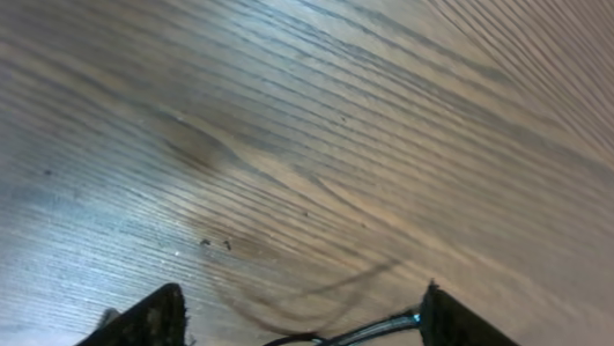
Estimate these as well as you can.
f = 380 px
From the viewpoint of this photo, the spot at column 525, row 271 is 34.7 centimeters away.
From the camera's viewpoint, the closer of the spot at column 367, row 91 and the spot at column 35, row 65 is the spot at column 35, row 65.
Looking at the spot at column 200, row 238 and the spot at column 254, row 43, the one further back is the spot at column 200, row 238.
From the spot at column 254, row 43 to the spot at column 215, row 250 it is 13.1 centimeters.
